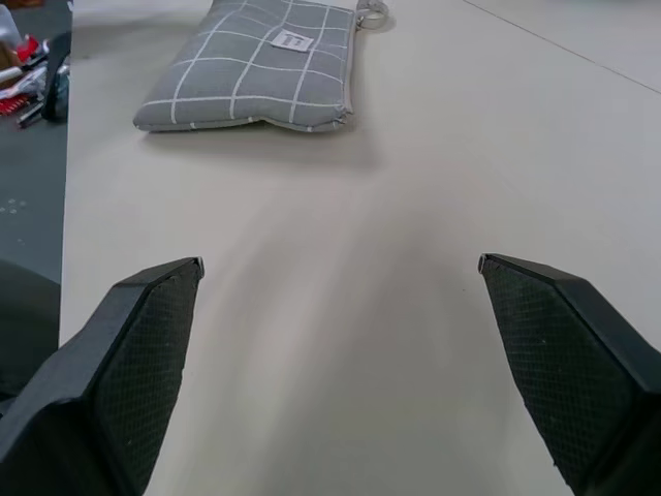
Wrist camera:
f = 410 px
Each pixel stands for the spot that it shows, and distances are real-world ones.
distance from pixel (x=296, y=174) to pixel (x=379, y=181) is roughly 4.4 cm
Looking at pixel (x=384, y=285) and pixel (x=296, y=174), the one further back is pixel (x=296, y=174).
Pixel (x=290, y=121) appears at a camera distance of 22.3 cm.
